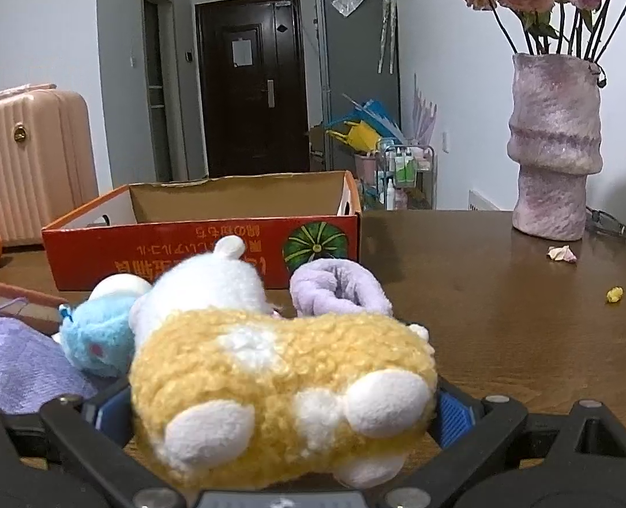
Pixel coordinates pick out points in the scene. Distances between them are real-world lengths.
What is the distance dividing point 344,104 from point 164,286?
303.1cm

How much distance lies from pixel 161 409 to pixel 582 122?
553 millimetres

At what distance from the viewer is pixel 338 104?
297.3cm

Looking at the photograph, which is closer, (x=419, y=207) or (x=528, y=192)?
(x=528, y=192)

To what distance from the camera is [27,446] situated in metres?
0.07

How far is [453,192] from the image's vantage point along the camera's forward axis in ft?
5.87

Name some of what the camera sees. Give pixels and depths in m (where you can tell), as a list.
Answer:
- purple scrunchie [338,289]
- yellow plush toy [277,376]: 0.108 m

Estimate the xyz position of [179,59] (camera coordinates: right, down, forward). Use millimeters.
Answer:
(-1348, -2042, 3988)

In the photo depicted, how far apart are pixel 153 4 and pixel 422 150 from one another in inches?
124.75

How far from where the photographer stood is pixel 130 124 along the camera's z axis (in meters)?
3.02

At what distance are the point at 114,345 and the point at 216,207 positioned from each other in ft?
1.38

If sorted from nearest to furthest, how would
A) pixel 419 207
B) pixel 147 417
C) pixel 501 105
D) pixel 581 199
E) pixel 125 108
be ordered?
pixel 147 417
pixel 581 199
pixel 501 105
pixel 419 207
pixel 125 108

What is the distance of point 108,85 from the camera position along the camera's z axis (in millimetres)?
2614

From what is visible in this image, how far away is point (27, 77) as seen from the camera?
7.967 feet

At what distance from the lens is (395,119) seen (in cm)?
298.0

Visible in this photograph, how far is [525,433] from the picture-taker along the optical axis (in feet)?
0.27

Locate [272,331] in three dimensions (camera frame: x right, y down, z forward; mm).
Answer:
(-11, 22, 119)
